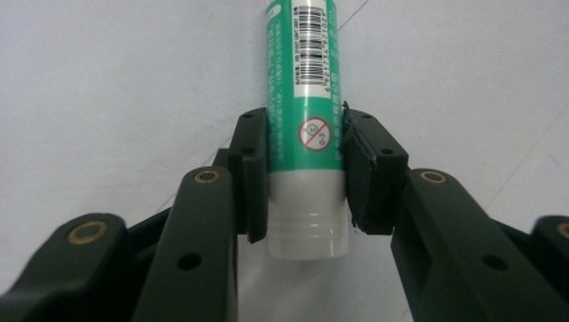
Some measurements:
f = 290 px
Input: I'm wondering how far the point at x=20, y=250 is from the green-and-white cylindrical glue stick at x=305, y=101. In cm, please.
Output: 10.7 cm.
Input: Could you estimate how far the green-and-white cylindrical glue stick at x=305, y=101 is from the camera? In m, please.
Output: 0.082 m.
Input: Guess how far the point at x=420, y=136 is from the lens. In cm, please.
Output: 11.5 cm.
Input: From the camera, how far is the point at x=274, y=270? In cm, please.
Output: 10.5 cm.
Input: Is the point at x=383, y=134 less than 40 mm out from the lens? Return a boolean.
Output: False
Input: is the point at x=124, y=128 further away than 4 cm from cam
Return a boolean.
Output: True
